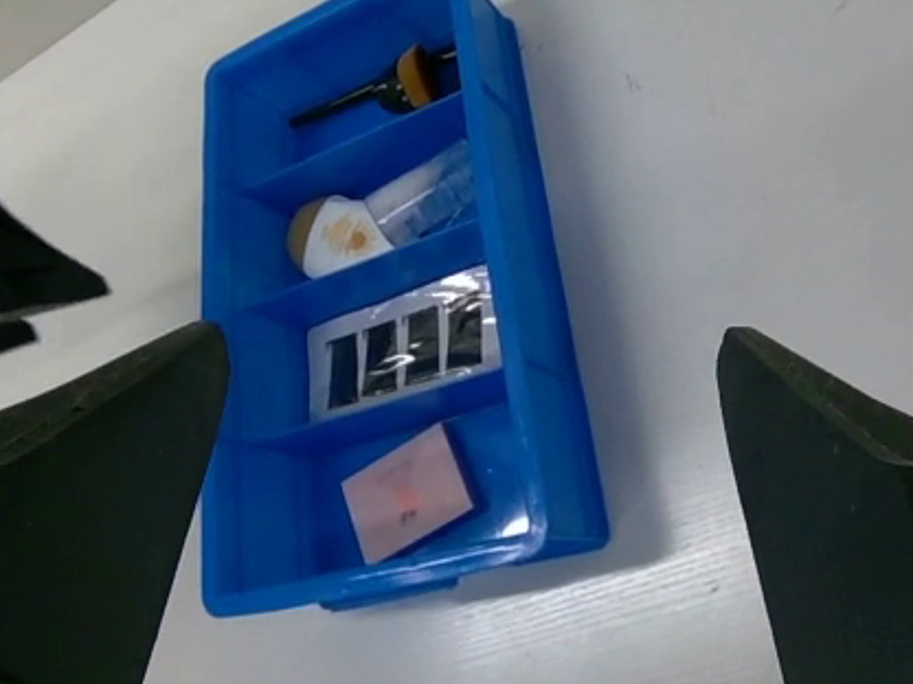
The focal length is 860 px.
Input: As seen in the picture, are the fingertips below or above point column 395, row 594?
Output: above
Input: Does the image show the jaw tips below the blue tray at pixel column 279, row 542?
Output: no
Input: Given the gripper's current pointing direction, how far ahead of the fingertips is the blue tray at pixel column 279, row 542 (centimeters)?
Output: 9.5 cm
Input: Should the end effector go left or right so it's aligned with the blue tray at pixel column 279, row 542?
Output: left
